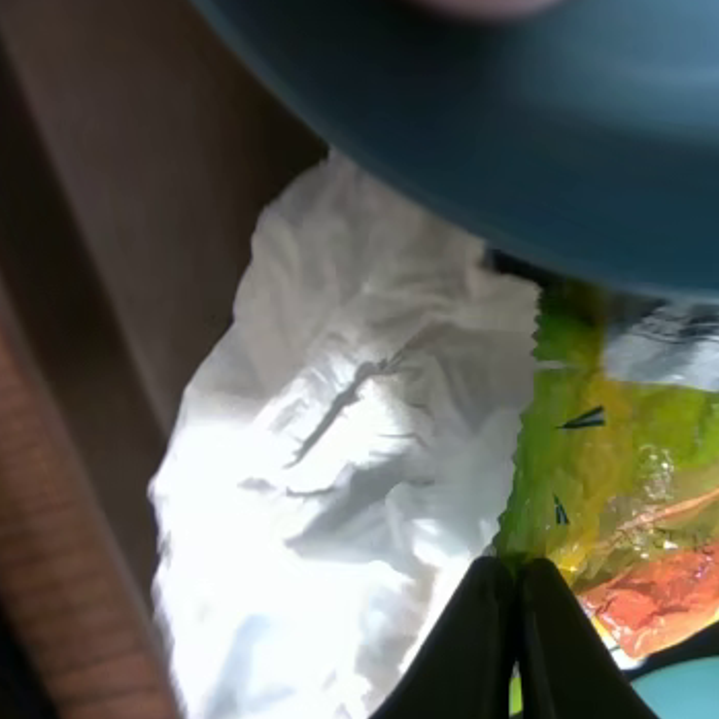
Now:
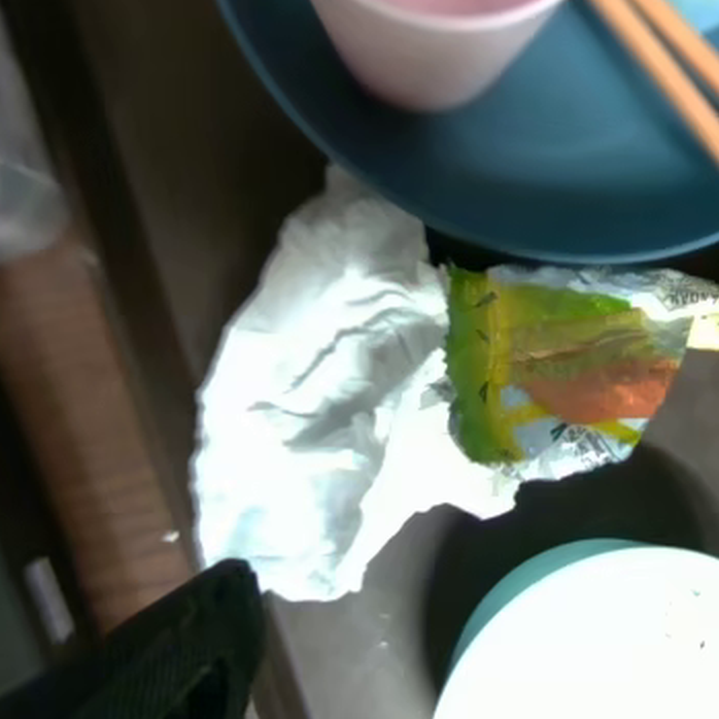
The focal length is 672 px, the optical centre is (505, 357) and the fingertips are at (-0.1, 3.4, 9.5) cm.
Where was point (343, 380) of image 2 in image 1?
[371, 437]
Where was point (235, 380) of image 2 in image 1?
[210, 453]
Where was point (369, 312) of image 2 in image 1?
[403, 336]
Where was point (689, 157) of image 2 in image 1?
out of view
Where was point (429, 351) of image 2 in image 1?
[493, 406]
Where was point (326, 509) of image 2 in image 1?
[355, 637]
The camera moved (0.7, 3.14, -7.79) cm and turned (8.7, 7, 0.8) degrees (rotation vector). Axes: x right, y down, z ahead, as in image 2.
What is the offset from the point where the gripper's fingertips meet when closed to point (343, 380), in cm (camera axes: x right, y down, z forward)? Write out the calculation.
In image 1: (371, 437)
Lens distortion: small
With the camera's turn undone = (371, 437) rotated by (-8.7, -7, -0.8) degrees = (279, 550)
Shift in y = 550 - 380 = 170 px
Pixels from centre = 550 - 357 = 193 px
Depth = (focal length · move down - pixels from centre · move ahead) / shift = (672 · 3.14 - 193 · (-7.79)) / 170 = (2110.08 - (-1503.47)) / 170 = 3613.55 / 170 = 21.3 cm
Right of the camera = (x - centre x) · depth / focal length = (343 - 505) · 21.3 / 672 = -5.1 cm
Down from the camera = (y - centre y) · depth / focal length = (380 - 357) · 21.3 / 672 = 0.7 cm
From the fingertips = (right, down, depth) - fingertips = (-5.1, 0.7, 21.3) - (-0.1, 3.4, 9.5) = (-5.0, -2.7, 11.8) cm
Would closing now pinch that exact spot? no
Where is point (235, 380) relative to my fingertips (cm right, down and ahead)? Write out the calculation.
In image 1: (210, 453)
Lens distortion: small
With the camera's turn undone = (210, 453) rotated by (-8.7, -7, -0.8) degrees = (95, 576)
Shift in y = 576 - 380 = 196 px
Pixels from centre = 576 - 357 = 219 px
Depth = (focal length · move down - pixels from centre · move ahead) / shift = (672 · 3.14 - 219 · (-7.79)) / 196 = (2110.08 - (-1706.01)) / 196 = 3816.09 / 196 = 19.5 cm
Right of the camera = (x - centre x) · depth / focal length = (235 - 505) · 19.5 / 672 = -7.8 cm
Down from the camera = (y - centre y) · depth / focal length = (380 - 357) · 19.5 / 672 = 0.7 cm
From the fingertips = (right, down, depth) - fingertips = (-7.8, 0.7, 19.5) - (-0.1, 3.4, 9.5) = (-7.7, -2.7, 10.0) cm
Would closing now pinch that exact spot? no
